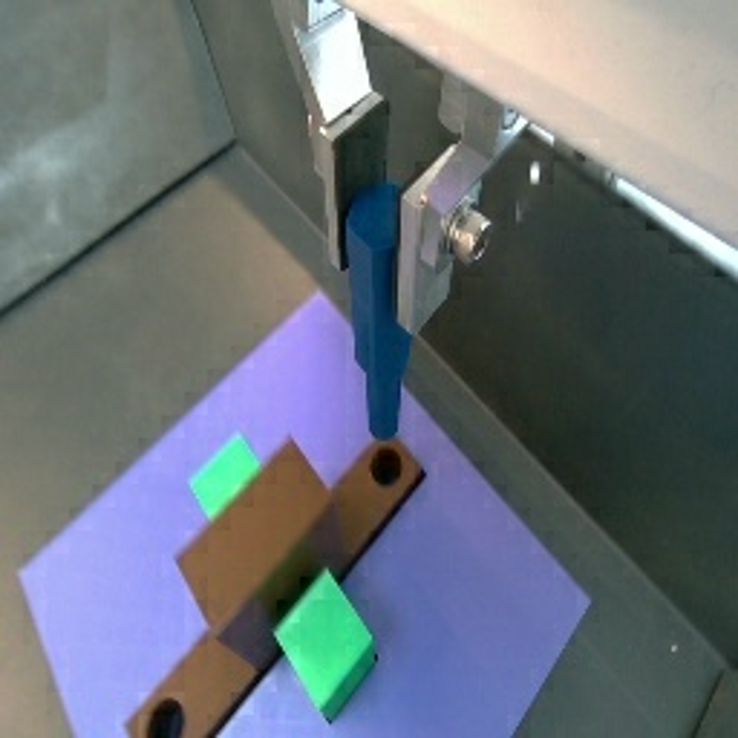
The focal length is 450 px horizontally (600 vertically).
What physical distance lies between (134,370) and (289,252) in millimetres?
158

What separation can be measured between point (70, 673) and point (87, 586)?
3.3 cm

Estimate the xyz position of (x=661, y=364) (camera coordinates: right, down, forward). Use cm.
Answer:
(16.7, -0.2, 24.7)

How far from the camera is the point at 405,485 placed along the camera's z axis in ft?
0.858

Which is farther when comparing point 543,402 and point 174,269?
point 174,269

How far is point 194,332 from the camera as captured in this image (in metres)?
0.391

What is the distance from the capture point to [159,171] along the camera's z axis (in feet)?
1.511

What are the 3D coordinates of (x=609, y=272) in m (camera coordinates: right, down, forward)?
(0.141, -0.041, 0.252)

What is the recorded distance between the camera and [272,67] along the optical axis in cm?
40.2

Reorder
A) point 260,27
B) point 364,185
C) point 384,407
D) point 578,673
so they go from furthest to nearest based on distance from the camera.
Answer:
point 260,27
point 578,673
point 384,407
point 364,185

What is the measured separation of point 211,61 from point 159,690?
1.480 ft

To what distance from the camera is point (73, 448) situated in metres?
0.350

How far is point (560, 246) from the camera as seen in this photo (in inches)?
10.57

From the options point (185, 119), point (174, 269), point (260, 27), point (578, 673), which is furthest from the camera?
point (185, 119)

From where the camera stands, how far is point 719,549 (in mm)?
254

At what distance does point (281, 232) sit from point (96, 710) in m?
0.318

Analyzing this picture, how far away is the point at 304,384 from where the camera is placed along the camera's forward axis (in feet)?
0.993

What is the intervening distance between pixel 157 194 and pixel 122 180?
3.3 centimetres

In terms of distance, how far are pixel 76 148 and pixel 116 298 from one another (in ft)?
0.399

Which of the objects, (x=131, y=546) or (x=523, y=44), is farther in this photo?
(x=131, y=546)

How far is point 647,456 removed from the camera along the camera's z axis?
0.269 meters

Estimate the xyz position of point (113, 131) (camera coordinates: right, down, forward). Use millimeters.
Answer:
(-245, -177, 442)

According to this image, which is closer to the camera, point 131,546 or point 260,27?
point 131,546
